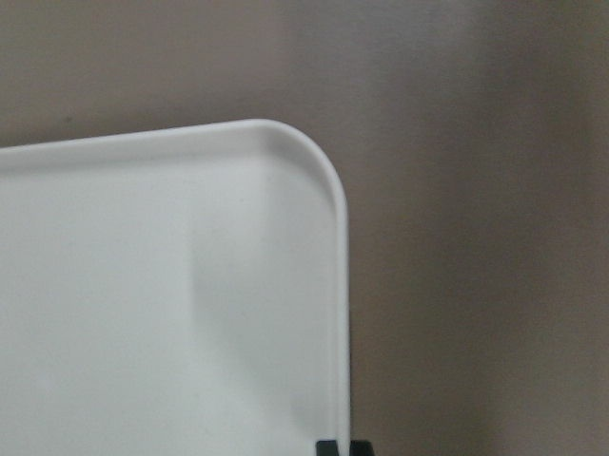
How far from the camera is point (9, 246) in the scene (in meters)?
0.223

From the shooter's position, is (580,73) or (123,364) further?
(123,364)

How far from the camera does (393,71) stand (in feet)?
0.632

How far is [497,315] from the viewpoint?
0.188 m

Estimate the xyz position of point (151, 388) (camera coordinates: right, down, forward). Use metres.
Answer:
(-0.071, 0.075, 0.203)

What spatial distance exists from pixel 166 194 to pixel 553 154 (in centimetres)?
17.1

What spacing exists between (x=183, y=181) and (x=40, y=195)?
0.078 m

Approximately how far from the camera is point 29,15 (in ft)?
0.730

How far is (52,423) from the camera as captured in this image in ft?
0.697

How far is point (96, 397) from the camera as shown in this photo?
209mm

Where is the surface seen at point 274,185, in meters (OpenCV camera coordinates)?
(-0.013, -0.018, 0.196)

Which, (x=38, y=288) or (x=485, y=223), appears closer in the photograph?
(x=485, y=223)

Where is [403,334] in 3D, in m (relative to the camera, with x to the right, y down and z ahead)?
(0.044, 0.048, 0.195)

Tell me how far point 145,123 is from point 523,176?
17.4 cm

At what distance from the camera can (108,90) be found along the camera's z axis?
8.48 inches

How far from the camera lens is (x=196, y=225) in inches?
7.98

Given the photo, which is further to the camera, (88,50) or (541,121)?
(88,50)

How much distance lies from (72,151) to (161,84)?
5.4 cm

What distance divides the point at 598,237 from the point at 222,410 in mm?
177

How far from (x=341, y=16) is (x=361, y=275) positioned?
4.58 inches

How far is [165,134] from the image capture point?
200 mm
